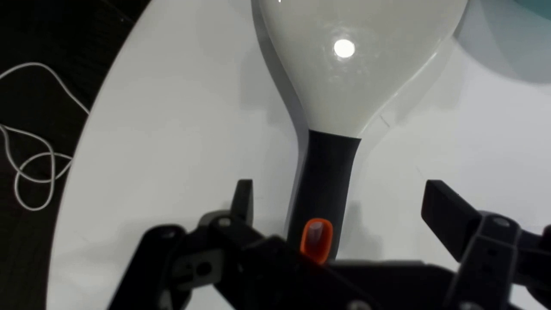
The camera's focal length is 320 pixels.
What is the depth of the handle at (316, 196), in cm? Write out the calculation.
Actual span ~ 3.6 cm
Edge pixels: (296, 192), (345, 202)
Span in the image = sqrt((345 - 296)**2 + (202 - 192)**2) = 50 px
Depth = focal length * actual span / span in the image = 320 * 3.6 / 50 = 23.0 cm
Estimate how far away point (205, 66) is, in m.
0.234
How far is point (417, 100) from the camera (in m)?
0.245
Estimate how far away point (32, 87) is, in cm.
98.0
